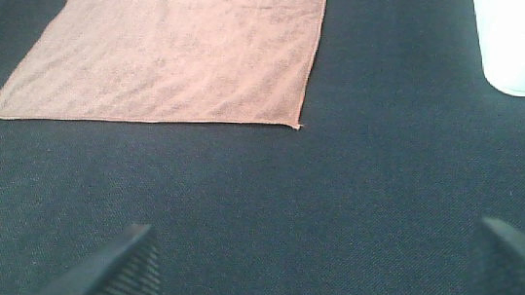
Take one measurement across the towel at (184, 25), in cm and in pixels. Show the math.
Actual size ≈ 32.5 cm
Endpoints: (52, 21), (320, 30)
Size in the image = √((320 - 52)² + (30 - 21)²) = 268 px
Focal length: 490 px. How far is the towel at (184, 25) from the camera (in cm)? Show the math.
Distance from the camera = focal length × actual size / size in the image = 490 × 32.5 / 268 = 59.4 cm
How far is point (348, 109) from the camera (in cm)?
47.7
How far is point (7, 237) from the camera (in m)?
0.409
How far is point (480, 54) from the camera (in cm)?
51.5
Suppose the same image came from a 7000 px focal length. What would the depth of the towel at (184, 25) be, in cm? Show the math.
Distance from the camera = focal length × actual size / size in the image = 7000 × 32.5 / 268 = 848.9 cm
